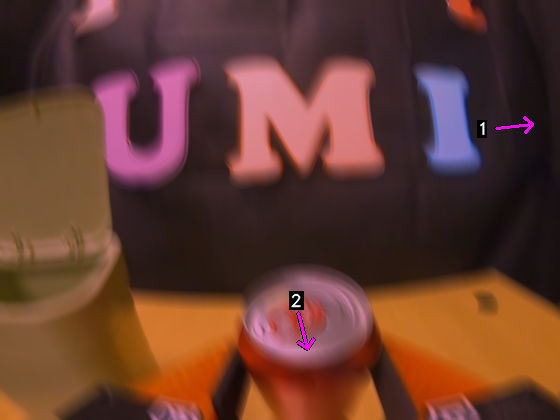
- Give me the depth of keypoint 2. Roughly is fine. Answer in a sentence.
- The camera depth at keypoint 2 is 0.10 m.
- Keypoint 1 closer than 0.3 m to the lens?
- No.
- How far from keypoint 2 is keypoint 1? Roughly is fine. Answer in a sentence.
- The distance of keypoint 1 from keypoint 2 is about 0.85 m.
